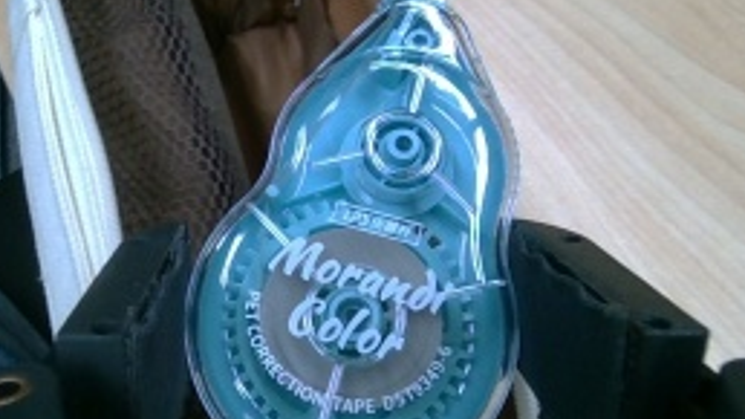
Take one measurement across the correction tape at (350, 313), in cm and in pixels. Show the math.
Actual span ≈ 4.2 cm
Edges: (223, 219), (506, 219)
Span in the image = 506 - 223 = 283 px
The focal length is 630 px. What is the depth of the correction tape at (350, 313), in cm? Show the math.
Distance = focal length * actual span / span in the image = 630 * 4.2 / 283 = 9.3 cm
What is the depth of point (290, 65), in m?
0.254
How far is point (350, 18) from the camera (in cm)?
15.9
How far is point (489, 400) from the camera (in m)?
0.089
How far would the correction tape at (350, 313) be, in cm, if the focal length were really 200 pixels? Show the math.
Distance = focal length * actual span / span in the image = 200 * 4.2 / 283 = 3.0 cm
